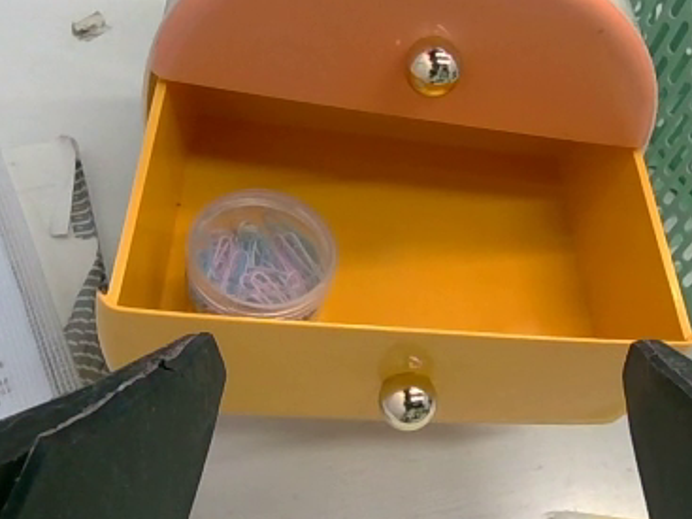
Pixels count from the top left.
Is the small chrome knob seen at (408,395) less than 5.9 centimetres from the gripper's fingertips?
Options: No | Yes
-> No
